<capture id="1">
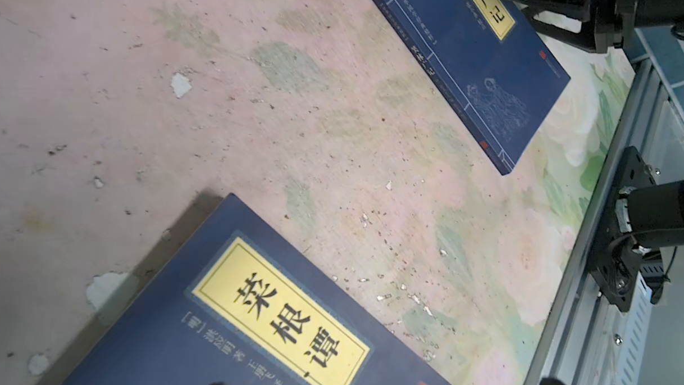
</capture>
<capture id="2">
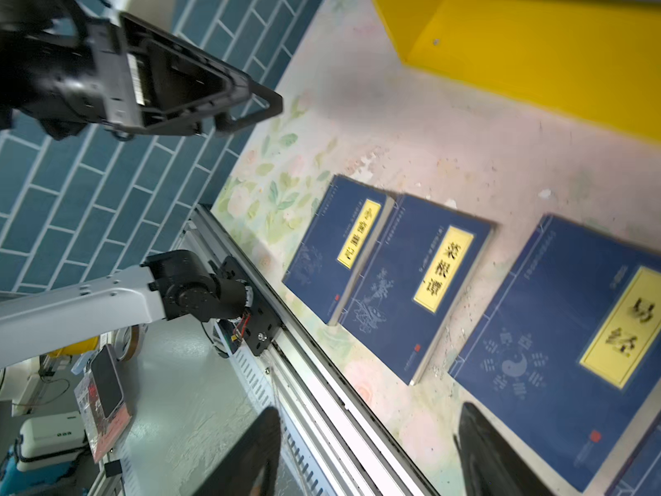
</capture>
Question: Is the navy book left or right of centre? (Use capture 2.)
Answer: Right

